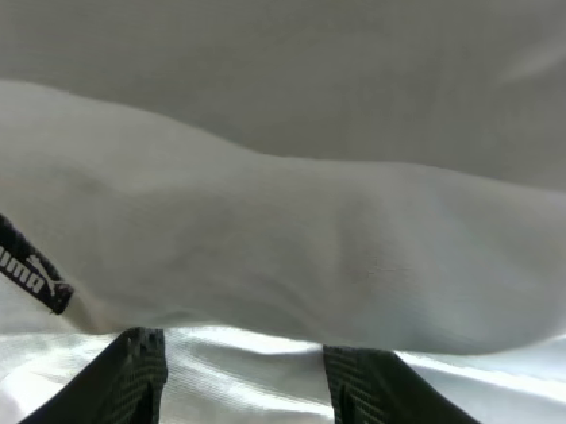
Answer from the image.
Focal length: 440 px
What's the lateral misalignment of the fabric at <372, 174> relative to the jaws (cm)?
Answer: 2.6 cm to the right, roughly.
What's the lateral misalignment of the small black label at <3, 247> relative to the jaws (cm)?
Answer: 5.3 cm to the left, roughly.
How far away along the pointing direction is the fabric at <372, 174> from the gripper fingertips (cm)?
Answer: The fabric at <372, 174>: 0.9 cm.
Project the fingertip-to-small black label at <3, 247> vector onto the approach axis: how long is it (cm)?
Answer: 1.1 cm more.
